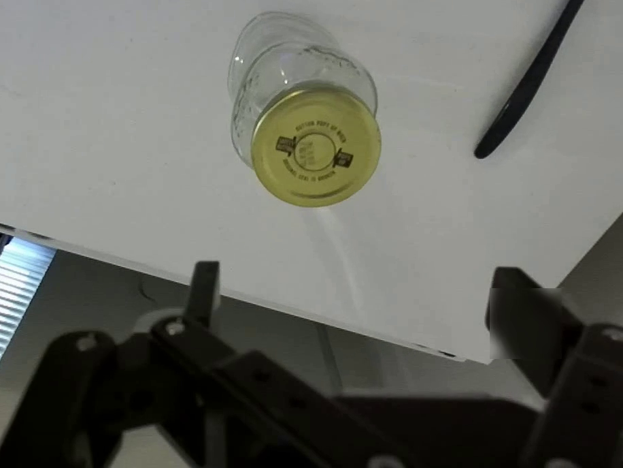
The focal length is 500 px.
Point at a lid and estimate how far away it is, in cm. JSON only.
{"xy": [316, 138], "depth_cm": 24.3}
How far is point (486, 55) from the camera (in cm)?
40.8
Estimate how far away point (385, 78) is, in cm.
41.1
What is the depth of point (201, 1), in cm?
37.4
